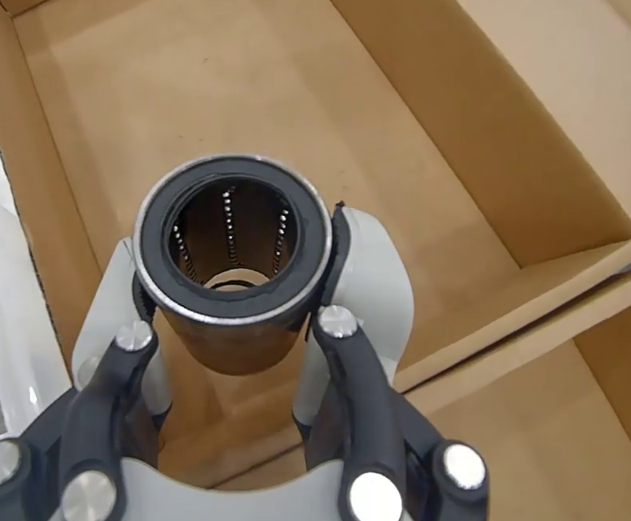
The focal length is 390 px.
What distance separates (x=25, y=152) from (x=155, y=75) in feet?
0.32

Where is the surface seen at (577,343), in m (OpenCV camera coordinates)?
(0.127, 0.040, 0.205)

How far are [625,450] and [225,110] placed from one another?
27.0 cm

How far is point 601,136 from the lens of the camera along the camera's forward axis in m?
0.17

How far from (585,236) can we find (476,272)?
52 mm

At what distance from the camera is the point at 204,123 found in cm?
21.6

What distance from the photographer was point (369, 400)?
0.250 ft

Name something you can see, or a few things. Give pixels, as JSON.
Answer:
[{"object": "black bearing", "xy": [232, 342]}]

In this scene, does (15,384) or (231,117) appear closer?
(15,384)

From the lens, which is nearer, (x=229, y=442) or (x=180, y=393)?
(x=229, y=442)

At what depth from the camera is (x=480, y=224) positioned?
217mm

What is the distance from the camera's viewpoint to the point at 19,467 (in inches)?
2.35

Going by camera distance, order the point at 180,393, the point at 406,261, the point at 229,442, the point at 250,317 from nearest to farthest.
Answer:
the point at 250,317 < the point at 229,442 < the point at 180,393 < the point at 406,261

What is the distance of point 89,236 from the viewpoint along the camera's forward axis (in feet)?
0.64

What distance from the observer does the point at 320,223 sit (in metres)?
0.11

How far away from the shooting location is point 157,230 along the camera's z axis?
9.8 cm

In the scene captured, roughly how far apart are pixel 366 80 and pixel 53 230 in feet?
0.63

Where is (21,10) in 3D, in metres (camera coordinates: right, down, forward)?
(-0.203, -0.175, 0.221)
